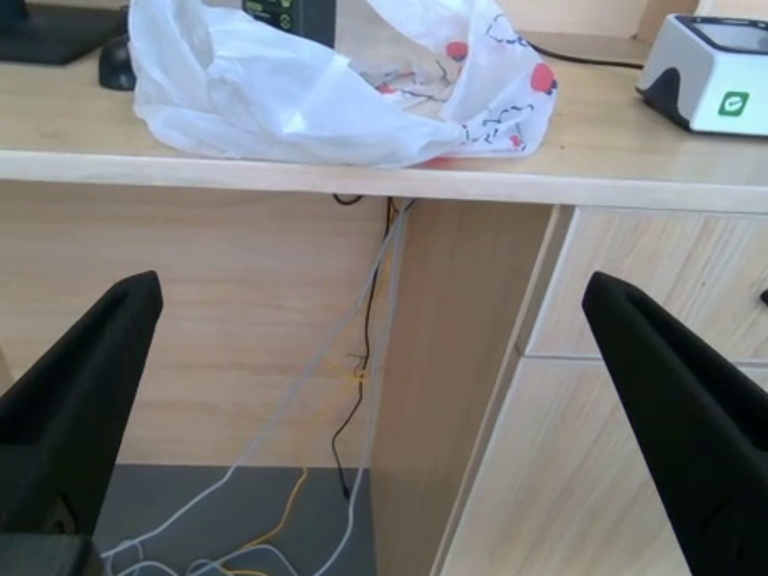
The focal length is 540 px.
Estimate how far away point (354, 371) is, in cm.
104.4
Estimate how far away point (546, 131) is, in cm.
38.8
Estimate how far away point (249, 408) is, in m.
1.115
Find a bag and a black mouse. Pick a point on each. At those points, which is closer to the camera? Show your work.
Bag: pixel (249, 92), depth ≈ 23.8 cm
Black mouse: pixel (116, 65), depth ≈ 42.5 cm
Depths: 23.8 < 42.5
Closer to the camera: bag
